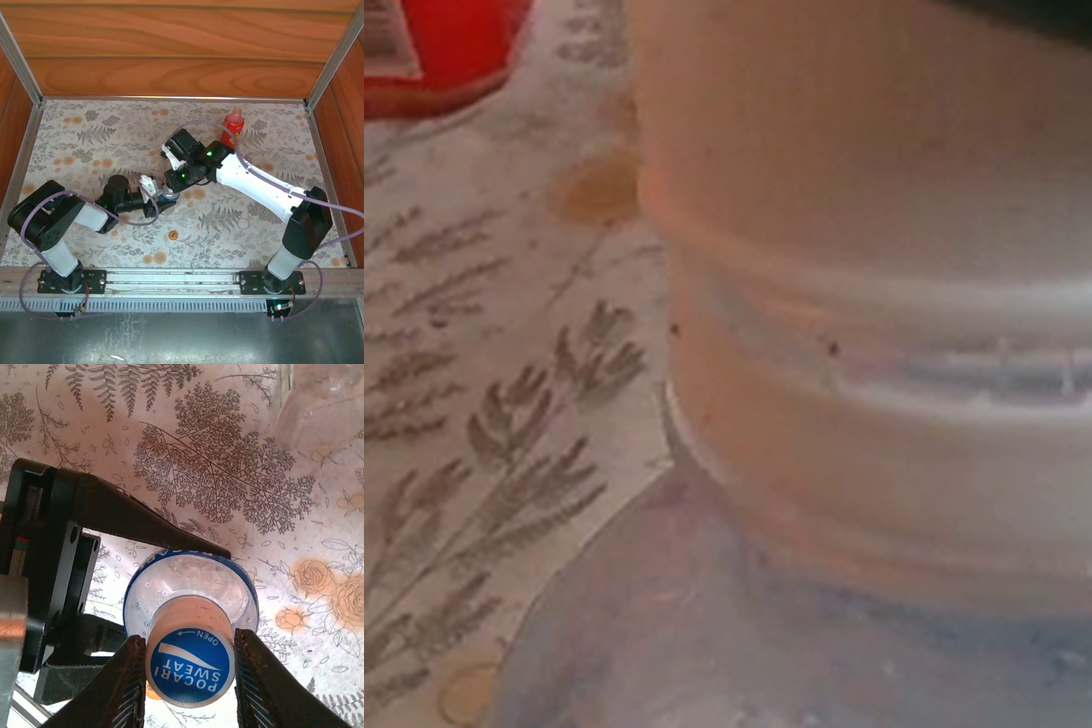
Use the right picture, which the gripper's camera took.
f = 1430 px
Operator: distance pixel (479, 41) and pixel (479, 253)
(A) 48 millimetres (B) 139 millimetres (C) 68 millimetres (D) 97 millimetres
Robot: (C)
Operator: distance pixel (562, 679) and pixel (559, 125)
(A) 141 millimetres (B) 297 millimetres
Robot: (B)
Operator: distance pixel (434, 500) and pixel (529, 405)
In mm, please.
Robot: 26 millimetres.
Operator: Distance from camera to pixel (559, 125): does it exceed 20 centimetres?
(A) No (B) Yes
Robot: (B)
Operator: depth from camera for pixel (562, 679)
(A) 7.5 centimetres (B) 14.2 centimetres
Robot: (A)
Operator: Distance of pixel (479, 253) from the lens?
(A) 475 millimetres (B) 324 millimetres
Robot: (B)
